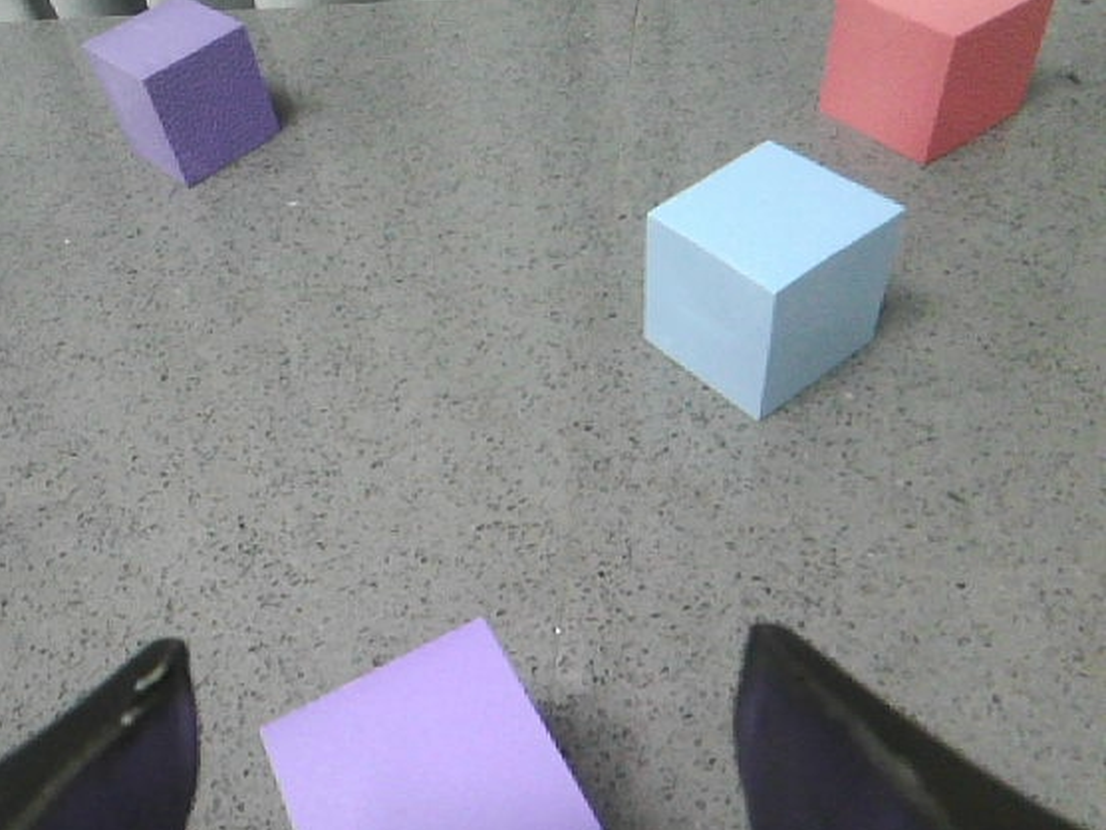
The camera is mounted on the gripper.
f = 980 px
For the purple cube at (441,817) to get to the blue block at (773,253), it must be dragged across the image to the right.
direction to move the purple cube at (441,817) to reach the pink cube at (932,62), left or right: right
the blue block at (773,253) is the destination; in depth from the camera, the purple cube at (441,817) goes farther
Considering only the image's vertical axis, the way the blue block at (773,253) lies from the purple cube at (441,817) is up.
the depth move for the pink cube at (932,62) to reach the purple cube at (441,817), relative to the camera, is closer
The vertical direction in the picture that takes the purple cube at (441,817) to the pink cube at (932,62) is up.
